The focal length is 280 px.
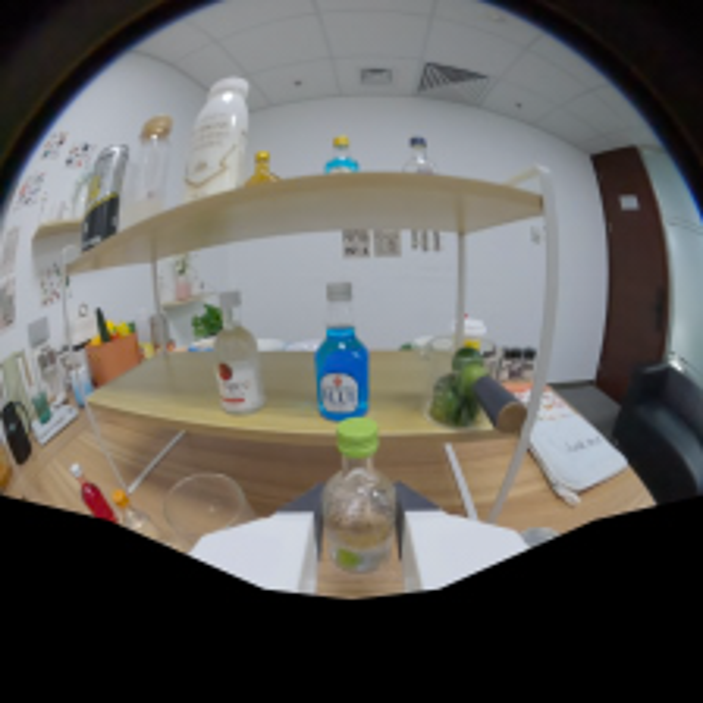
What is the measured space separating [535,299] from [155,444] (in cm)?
245.5

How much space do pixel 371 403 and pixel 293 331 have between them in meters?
1.90

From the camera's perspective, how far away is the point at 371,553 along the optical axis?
102mm

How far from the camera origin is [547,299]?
14.3 cm

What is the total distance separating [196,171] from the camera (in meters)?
0.15

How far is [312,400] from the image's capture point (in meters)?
0.24

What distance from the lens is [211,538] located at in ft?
0.21

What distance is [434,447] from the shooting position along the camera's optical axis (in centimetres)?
40.5

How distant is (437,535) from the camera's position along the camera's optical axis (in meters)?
0.07

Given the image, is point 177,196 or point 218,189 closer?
point 218,189

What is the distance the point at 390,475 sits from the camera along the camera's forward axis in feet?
1.15

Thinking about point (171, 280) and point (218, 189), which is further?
point (171, 280)

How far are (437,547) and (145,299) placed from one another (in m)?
1.52

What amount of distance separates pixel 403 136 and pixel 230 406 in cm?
223.3

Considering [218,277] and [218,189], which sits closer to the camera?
[218,189]

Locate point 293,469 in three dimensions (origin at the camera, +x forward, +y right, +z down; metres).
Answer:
(0.366, -0.084, 0.167)

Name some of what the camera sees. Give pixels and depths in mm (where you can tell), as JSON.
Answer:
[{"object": "clear glass", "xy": [205, 503]}, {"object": "black chair", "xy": [666, 425]}, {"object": "white bottle", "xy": [218, 139], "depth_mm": 140}, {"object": "dark bottle", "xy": [500, 403], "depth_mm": 127}, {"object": "red label", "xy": [236, 375], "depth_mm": 196}, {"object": "green cap", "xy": [356, 437], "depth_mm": 98}]

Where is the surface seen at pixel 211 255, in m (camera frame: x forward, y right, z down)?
(1.692, -1.000, -0.700)
